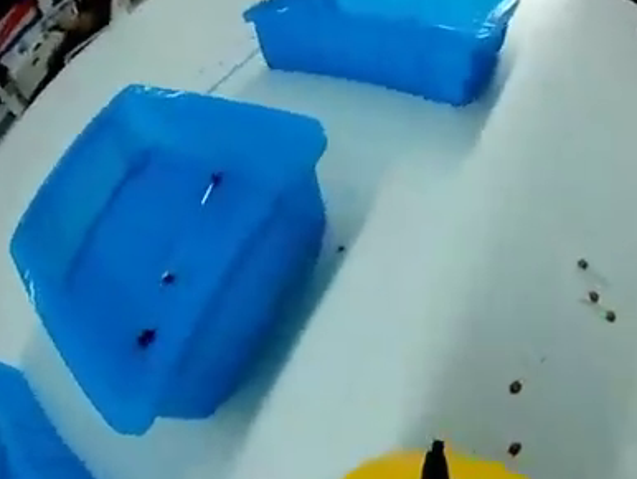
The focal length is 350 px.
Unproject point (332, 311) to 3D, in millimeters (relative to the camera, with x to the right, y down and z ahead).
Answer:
(6, 30, 144)

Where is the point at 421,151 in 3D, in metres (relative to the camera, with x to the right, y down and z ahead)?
(0.053, -0.049, 0.180)

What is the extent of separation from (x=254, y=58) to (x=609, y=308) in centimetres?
30.9

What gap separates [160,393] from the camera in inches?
3.60

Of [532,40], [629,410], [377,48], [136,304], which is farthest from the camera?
[532,40]

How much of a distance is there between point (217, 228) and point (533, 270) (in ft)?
0.510

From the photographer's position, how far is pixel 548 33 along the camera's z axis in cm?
24.8

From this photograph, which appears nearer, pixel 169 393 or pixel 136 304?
pixel 169 393

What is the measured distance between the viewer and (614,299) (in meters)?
0.117

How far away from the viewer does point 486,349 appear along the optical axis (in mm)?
122

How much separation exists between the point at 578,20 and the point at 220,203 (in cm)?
42.5

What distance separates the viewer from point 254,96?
23.7 cm

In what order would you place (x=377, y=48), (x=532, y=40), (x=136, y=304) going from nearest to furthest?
1. (x=136, y=304)
2. (x=377, y=48)
3. (x=532, y=40)

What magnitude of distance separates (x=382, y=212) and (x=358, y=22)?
12.0 cm

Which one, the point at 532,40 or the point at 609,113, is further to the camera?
the point at 532,40

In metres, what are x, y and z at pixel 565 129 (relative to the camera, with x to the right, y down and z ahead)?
(0.149, -0.078, 0.175)

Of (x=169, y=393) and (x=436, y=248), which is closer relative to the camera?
(x=169, y=393)

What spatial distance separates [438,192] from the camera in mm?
164

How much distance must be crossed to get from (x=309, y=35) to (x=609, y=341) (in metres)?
0.247

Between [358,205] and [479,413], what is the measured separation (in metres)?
0.108

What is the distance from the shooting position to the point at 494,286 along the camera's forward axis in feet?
0.439

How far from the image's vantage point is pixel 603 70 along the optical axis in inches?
8.32

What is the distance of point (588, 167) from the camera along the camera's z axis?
15.7cm
